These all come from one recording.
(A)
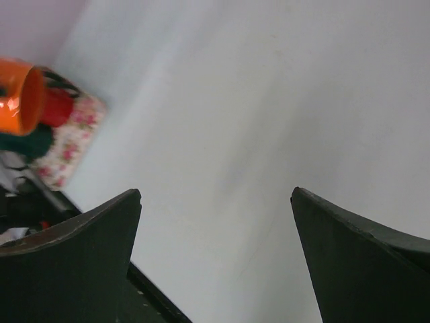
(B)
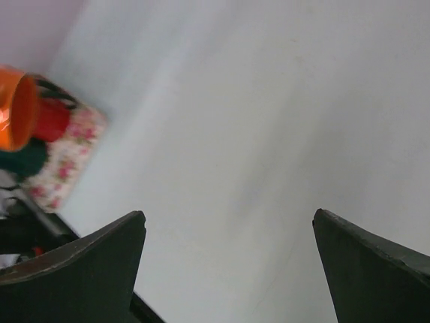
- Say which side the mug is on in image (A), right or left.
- left
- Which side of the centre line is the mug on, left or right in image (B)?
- left
